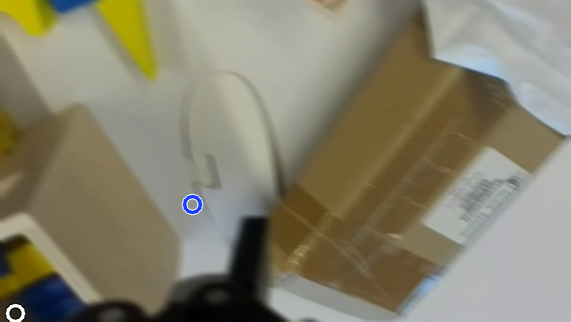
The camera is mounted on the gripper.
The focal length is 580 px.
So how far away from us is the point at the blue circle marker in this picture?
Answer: About 47.1 centimetres.
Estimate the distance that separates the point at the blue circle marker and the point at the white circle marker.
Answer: About 14.4 centimetres.
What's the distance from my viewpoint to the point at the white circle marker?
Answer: About 40.7 centimetres.
